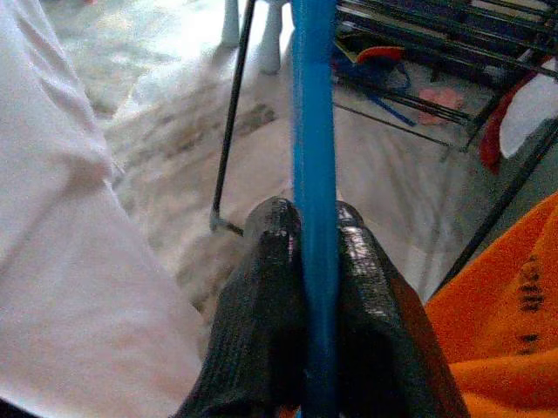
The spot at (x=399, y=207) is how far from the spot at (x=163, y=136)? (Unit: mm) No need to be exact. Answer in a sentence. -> As the crow flies, the spot at (x=163, y=136) to the spot at (x=399, y=207) is 702 millimetres.
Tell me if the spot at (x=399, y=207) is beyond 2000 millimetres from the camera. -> nope
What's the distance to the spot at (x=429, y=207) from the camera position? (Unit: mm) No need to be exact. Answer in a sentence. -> The z-distance from the camera to the spot at (x=429, y=207) is 960 millimetres.
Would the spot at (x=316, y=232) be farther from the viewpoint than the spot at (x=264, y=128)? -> nope
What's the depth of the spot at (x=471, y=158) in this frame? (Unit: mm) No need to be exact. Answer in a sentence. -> From the viewpoint of this photo, the spot at (x=471, y=158) is 1076 millimetres away.
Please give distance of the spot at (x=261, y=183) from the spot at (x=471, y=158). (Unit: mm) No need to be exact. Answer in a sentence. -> The vector from the spot at (x=261, y=183) to the spot at (x=471, y=158) has a length of 652 millimetres.
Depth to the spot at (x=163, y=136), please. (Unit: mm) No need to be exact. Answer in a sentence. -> The spot at (x=163, y=136) has a depth from the camera of 1035 millimetres.
